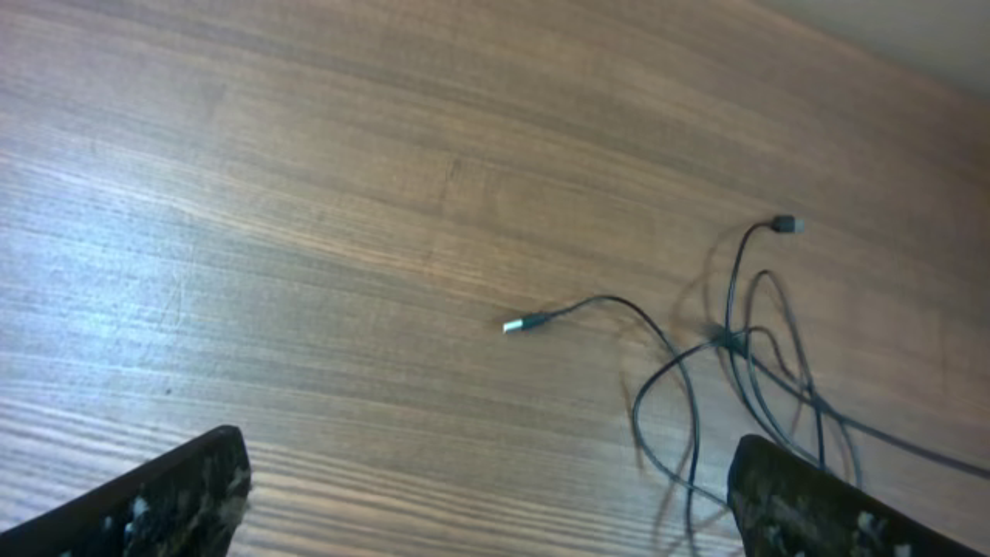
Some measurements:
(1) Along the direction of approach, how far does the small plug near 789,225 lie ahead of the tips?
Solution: 35.1 cm
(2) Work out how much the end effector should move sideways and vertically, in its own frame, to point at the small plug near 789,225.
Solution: Right by 26.3 cm and down by 8.0 cm
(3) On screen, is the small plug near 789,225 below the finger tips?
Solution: No
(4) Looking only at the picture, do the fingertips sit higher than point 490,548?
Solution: Yes
